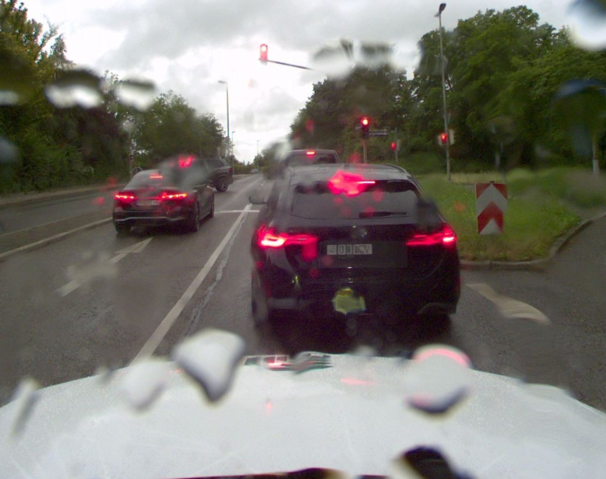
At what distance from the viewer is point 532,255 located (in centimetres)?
762

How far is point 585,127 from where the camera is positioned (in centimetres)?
1942

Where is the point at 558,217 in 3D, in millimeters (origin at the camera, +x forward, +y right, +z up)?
(10226, 4855, 470)

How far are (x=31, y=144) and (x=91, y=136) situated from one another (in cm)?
902

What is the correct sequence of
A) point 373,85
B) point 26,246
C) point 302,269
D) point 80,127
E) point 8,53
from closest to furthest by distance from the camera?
point 302,269
point 26,246
point 8,53
point 80,127
point 373,85

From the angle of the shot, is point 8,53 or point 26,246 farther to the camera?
point 8,53

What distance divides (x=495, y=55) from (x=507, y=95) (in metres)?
29.9

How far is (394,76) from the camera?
189 feet

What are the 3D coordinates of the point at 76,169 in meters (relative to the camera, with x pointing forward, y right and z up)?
(35.67, -16.05, 4.89)

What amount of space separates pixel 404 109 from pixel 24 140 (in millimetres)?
39172

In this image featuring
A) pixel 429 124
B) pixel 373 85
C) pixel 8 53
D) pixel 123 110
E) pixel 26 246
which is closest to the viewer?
pixel 26 246

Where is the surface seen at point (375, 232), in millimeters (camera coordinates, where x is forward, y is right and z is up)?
(4349, 580, 73)

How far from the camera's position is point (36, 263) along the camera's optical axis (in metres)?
8.25

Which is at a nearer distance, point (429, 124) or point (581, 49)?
point (581, 49)

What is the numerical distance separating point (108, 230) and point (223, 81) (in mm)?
45250

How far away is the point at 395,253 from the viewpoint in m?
4.31

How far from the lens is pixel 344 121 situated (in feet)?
223

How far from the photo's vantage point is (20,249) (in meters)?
9.09

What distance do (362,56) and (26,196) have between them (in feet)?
142

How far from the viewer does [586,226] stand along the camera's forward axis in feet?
35.5

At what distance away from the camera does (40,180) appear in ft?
100

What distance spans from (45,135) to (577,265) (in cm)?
3607

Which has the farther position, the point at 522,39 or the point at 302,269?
the point at 522,39
